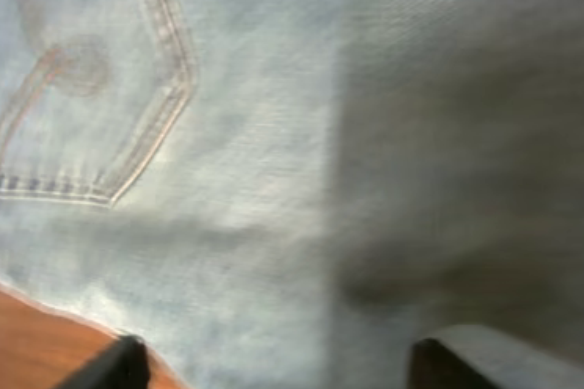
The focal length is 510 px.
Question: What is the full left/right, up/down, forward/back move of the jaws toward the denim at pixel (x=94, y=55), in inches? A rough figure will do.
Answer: left: 3, up: 1, forward: 6

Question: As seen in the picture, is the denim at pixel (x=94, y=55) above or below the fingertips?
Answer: above

